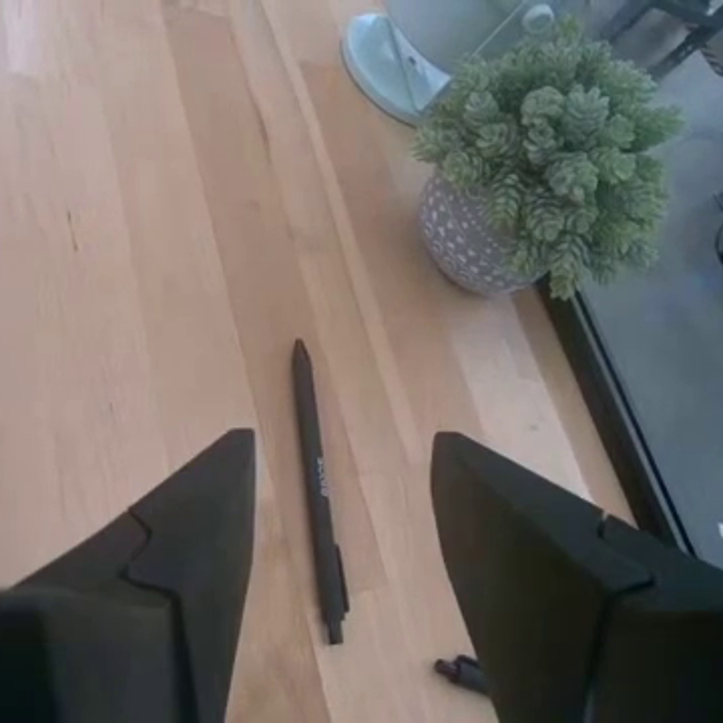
The black pen near column 316, row 489 sits 197 millimetres from the gripper's fingertips.
